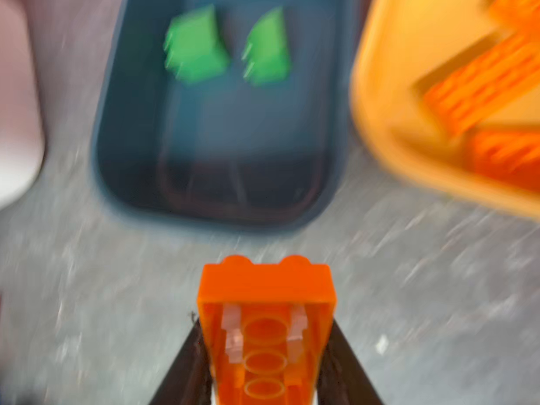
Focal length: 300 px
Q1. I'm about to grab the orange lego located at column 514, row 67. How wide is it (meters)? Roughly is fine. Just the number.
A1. 0.03

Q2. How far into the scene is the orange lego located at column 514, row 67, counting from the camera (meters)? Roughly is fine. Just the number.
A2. 0.18

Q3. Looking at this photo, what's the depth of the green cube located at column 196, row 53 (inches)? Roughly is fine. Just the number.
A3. 9

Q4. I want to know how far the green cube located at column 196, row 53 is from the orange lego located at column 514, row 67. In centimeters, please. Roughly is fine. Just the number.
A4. 21

